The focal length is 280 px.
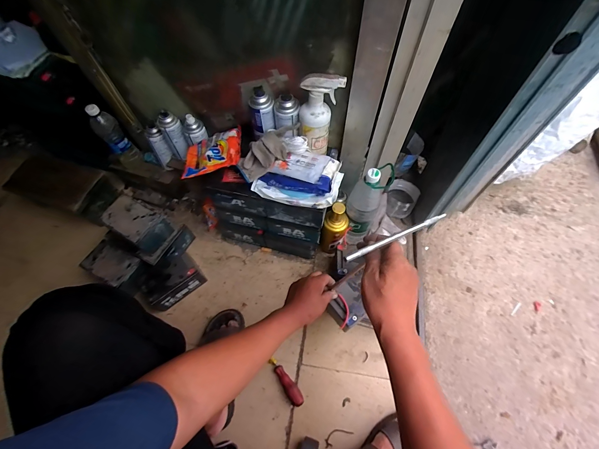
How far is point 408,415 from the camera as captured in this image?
0.972ft

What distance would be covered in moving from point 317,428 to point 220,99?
871 mm

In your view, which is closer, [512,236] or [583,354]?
[583,354]

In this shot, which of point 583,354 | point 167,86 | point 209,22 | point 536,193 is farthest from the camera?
point 536,193

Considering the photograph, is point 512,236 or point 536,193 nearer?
point 512,236

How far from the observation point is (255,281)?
84.2cm

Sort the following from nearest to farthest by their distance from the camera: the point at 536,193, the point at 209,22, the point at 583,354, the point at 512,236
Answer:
the point at 209,22, the point at 583,354, the point at 512,236, the point at 536,193

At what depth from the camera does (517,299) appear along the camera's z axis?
870 mm

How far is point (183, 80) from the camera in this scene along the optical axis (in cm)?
69.4

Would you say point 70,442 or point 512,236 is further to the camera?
point 512,236

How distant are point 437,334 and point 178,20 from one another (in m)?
1.015

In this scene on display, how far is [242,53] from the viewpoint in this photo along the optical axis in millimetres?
606

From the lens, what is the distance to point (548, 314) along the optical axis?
85.9cm

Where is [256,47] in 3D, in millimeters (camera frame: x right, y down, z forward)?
(-91, -372, 580)

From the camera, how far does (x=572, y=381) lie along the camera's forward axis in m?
0.776

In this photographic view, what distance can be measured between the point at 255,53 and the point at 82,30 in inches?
16.02

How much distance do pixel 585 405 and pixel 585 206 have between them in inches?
27.98

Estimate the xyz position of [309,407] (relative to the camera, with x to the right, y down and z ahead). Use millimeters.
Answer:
(24, 465, 703)

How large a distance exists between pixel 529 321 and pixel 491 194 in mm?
473

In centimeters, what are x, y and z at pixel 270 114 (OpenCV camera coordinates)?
(-6.7, -25.4, 64.0)

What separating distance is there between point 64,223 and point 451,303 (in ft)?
4.076

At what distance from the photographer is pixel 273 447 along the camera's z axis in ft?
2.187

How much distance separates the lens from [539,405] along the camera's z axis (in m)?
0.753
